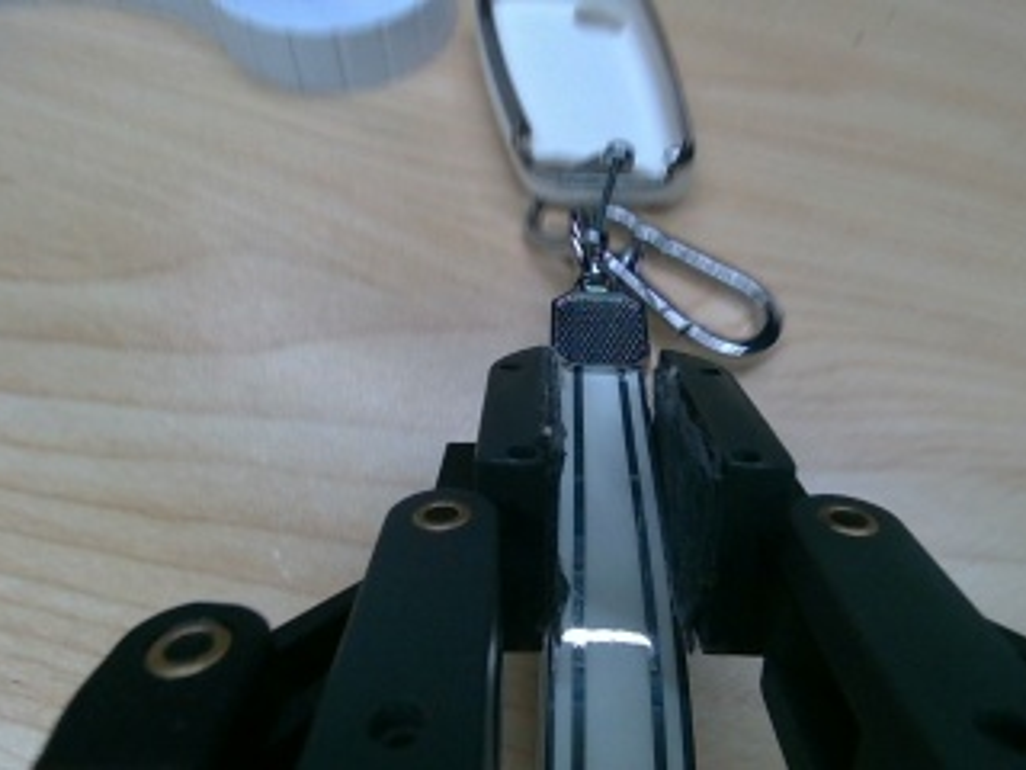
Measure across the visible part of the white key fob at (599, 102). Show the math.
Physical span: about 4.2 cm
Edge pixels: (492, 102), (684, 102)
Span in pixels = 684 - 492 = 192 px
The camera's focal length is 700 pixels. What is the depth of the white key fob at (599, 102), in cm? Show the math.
Depth = focal length * physical span / span in pixels = 700 * 4.2 / 192 = 15.3 cm
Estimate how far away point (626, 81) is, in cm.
15.4
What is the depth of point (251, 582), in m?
0.109
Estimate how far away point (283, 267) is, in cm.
13.7
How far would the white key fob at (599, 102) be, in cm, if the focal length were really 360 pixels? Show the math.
Depth = focal length * physical span / span in pixels = 360 * 4.2 / 192 = 7.9 cm
